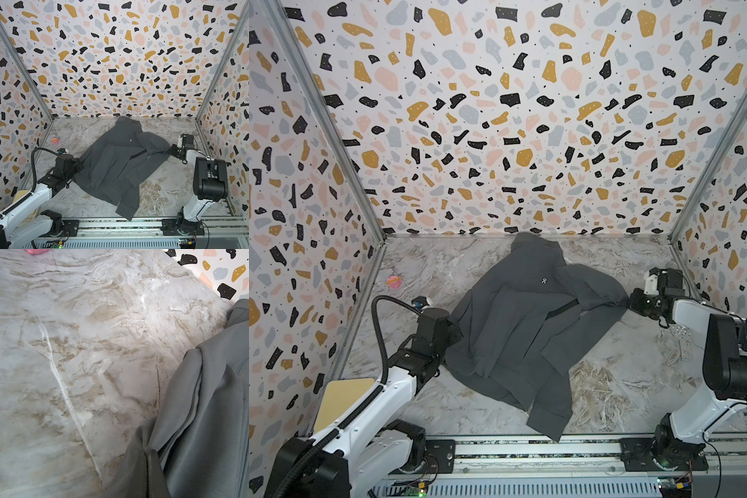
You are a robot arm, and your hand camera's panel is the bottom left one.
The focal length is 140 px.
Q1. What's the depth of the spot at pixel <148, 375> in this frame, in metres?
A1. ~0.232 metres

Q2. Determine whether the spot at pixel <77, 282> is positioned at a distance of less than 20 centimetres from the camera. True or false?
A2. false

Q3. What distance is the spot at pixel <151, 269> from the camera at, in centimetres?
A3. ~32.9 centimetres

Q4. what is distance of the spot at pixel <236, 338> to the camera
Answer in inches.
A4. ~9.0 inches

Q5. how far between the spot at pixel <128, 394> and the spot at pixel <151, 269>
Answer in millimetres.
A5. ~289 millimetres

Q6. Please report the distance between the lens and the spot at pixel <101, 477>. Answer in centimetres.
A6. ~16.9 centimetres

